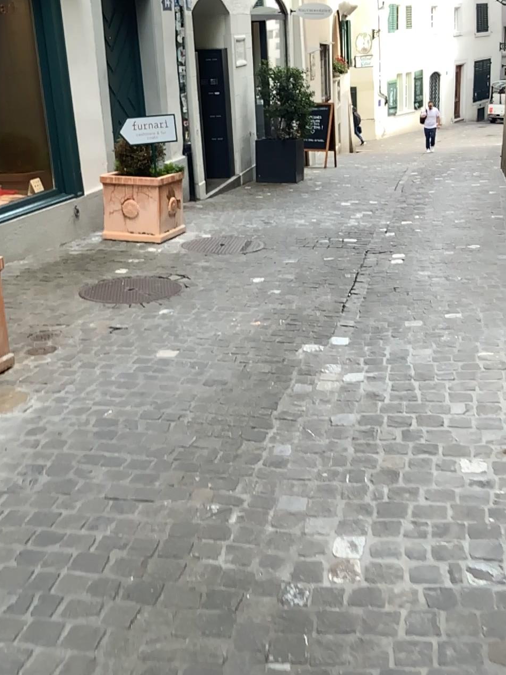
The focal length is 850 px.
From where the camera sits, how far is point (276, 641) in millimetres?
2253

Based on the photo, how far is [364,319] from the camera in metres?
4.81

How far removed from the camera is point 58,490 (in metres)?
3.04

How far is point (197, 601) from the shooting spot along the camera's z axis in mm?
2425

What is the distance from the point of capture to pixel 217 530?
2779mm

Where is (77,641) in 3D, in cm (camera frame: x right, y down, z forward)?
(-45, 79, 227)

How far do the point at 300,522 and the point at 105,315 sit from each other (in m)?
2.54

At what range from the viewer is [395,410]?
11.8 ft

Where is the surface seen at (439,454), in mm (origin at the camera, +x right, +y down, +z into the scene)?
(696, 435, 3175)

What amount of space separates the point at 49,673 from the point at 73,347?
2481mm

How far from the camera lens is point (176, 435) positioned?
11.4 ft

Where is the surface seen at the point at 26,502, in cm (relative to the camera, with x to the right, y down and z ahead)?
(-78, 56, 297)

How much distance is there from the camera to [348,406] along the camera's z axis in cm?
366

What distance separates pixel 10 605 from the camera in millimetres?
2420
